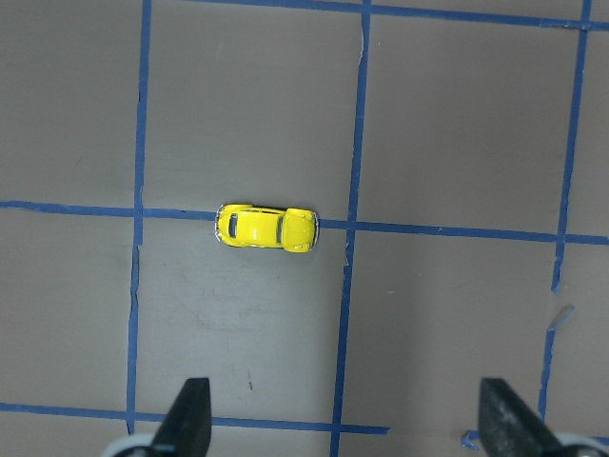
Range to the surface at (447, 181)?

49.9 centimeters.

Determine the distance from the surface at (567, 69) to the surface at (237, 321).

47.0 centimeters.

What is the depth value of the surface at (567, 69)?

49.2 centimeters.

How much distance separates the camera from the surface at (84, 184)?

49.5 centimeters.

